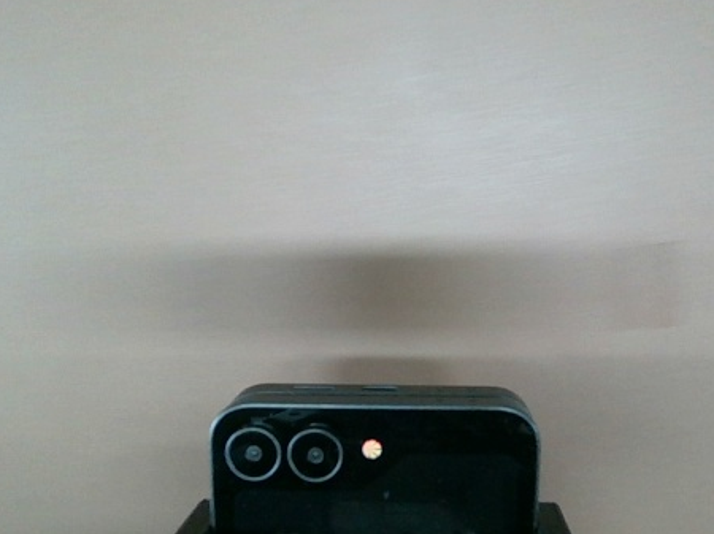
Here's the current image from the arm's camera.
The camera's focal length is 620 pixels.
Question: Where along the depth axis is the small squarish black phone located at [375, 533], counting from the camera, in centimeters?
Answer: 12.9 centimeters

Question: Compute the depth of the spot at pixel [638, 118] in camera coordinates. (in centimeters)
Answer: 19.7 centimeters

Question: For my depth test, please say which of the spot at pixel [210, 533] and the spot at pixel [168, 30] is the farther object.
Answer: the spot at pixel [168, 30]

